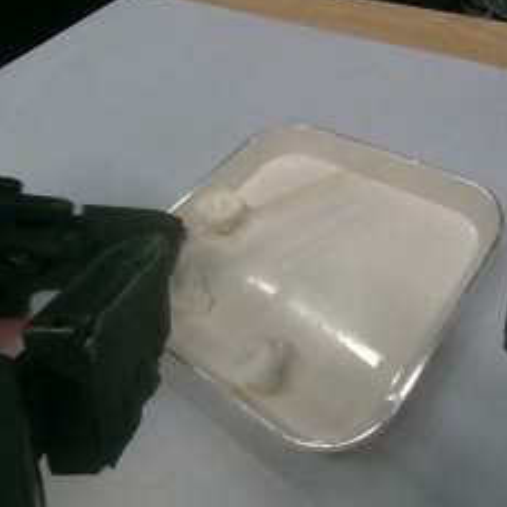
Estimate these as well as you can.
- How wide is the white cotton puff seen at x=256, y=372 where the fingers would close on it? No need to be exact.
- Approx. 17 mm
- Need to know how long the white cotton puff seen at x=256, y=372 is before moving on. No need to be exact.
- Approx. 24 mm
- Depth of the white cotton puff seen at x=256, y=372 from the viewer? No need to be exact.
- Approx. 204 mm
